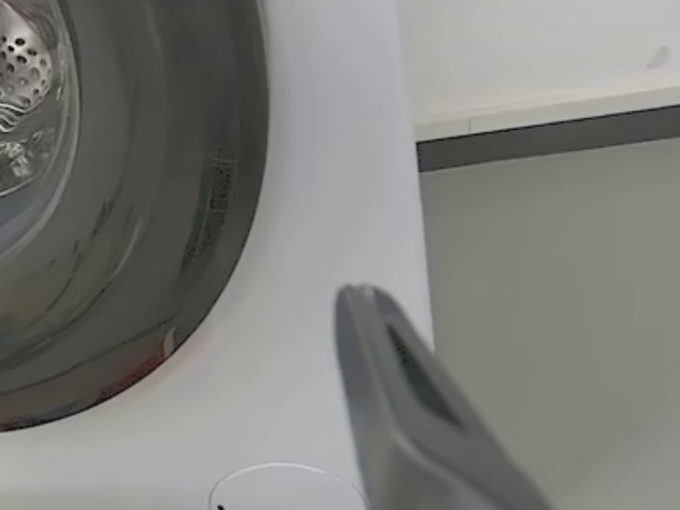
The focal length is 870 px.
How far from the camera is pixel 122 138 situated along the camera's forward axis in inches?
16.32

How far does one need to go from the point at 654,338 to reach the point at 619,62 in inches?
14.31

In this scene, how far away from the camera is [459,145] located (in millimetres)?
1118

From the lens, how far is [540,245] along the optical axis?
39.14 inches

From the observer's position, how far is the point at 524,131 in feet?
3.647

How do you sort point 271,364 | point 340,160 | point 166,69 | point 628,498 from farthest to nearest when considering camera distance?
point 628,498 → point 271,364 → point 340,160 → point 166,69

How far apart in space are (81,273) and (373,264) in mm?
161

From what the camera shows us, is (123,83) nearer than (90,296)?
Yes

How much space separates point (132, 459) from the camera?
598 mm

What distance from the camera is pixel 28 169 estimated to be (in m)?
0.509

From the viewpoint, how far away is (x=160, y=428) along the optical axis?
580mm

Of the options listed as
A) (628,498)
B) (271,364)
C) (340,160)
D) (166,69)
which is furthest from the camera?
(628,498)

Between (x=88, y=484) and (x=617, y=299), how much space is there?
54.5 cm

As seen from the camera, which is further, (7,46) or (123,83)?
(7,46)

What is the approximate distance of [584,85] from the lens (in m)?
1.087

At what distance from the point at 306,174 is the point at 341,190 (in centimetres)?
2.1

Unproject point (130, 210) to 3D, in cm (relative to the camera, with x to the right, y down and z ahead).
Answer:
(-10.6, -2.4, 43.4)

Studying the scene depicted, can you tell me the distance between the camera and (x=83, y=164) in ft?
1.414

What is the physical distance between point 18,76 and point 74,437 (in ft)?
0.835

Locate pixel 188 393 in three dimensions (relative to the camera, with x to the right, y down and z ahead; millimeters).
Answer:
(-98, 89, 558)

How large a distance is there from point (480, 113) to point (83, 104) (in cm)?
75.0

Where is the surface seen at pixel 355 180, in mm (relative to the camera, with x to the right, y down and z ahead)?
(6, -39, 464)

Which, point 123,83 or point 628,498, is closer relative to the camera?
point 123,83
